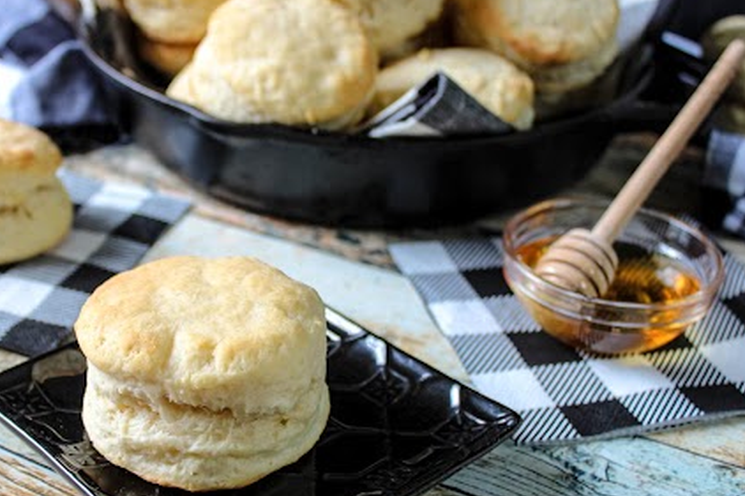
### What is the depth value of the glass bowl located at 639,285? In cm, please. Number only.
53.7

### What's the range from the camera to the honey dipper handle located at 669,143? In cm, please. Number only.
53.7

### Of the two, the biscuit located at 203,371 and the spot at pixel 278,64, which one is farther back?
spot at pixel 278,64

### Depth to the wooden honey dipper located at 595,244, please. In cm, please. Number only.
51.2

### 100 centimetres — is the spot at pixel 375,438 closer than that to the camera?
Yes.

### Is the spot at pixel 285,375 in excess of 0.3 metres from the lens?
Yes.

